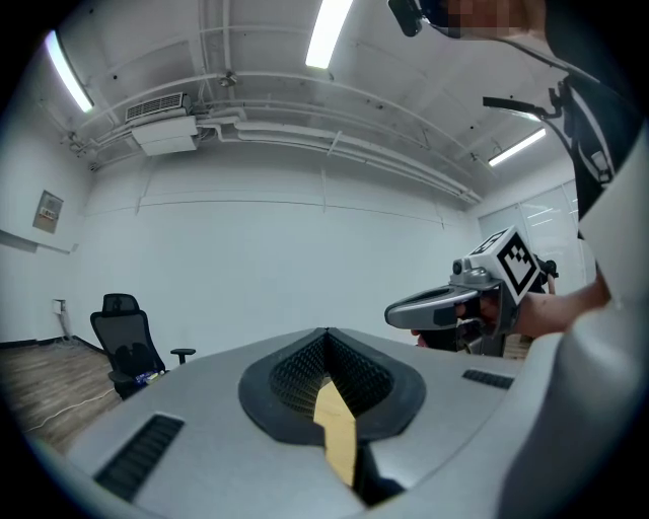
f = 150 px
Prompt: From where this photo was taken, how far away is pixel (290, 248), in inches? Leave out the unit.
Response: 68.4

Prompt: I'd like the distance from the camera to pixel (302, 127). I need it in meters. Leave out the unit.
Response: 1.369

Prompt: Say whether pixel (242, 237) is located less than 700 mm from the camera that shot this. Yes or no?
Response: no

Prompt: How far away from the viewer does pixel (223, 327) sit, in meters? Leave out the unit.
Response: 1.382

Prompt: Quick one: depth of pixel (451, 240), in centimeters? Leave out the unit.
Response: 266.4

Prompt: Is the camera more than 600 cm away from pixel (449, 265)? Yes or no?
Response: no

